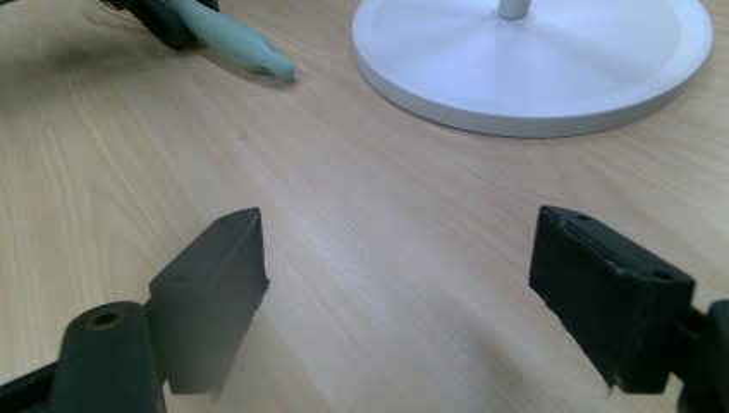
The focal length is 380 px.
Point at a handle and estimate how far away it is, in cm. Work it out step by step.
Location: (229, 35)
Edge pixels: (222, 51), (241, 22)
Apparent size = sqrt((241 - 222)**2 + (51 - 22)**2) = 35 px
True size ~ 2.2 cm
Depth = focal length * true size / apparent size = 380 * 2.2 / 35 = 23.9 cm
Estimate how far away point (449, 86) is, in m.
0.20
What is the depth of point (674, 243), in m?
0.14
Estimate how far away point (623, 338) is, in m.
0.07
